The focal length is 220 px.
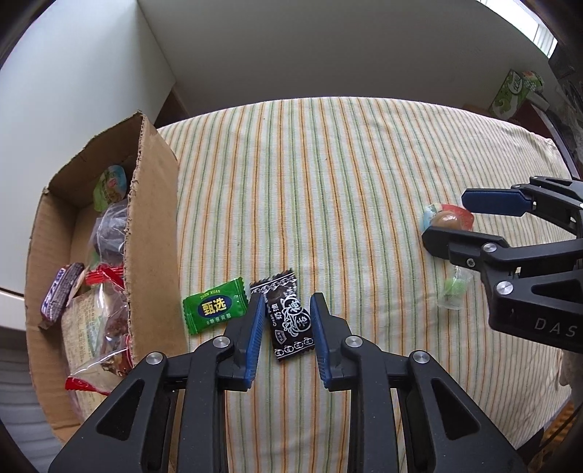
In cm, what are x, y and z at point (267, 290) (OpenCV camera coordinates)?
(-1.1, 3.0, 13.0)

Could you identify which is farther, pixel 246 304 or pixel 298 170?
pixel 298 170

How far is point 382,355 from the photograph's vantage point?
0.218ft

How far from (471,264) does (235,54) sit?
0.632 metres

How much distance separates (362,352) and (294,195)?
11.1 centimetres

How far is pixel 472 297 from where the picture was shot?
115mm

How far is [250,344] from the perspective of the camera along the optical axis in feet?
0.254

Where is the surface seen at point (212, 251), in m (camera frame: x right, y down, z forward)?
(-0.050, 0.007, 0.145)

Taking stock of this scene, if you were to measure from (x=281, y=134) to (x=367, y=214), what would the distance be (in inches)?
3.75

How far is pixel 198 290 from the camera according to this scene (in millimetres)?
137

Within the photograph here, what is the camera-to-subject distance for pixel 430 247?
0.122 m

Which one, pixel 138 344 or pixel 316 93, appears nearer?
pixel 138 344

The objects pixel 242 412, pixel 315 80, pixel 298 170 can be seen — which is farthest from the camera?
pixel 315 80

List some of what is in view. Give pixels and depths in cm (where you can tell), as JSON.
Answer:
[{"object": "striped tablecloth", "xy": [346, 175], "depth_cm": 15.3}, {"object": "cardboard box", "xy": [151, 233], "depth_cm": 11.0}, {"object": "round green-lidded cup", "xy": [110, 187], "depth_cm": 14.9}, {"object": "green candy packet", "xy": [215, 309], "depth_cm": 12.8}, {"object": "purple-and-white wrapped bar", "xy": [60, 297]}, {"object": "black candy packet", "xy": [288, 317], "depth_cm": 12.0}]

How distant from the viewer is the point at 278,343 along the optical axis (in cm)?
11.7

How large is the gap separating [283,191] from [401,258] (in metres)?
0.092

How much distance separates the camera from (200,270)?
0.142m

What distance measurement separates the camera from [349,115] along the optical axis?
17.2 centimetres
